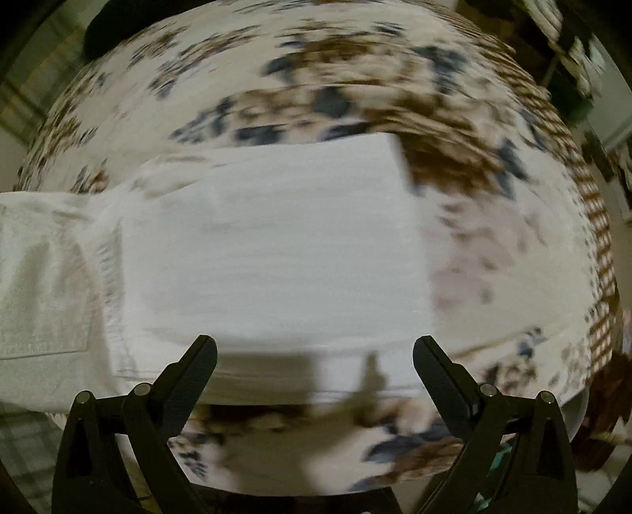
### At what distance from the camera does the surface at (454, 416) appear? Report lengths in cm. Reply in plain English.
The surface at (454, 416) lies at roughly 5.9 centimetres from the camera.

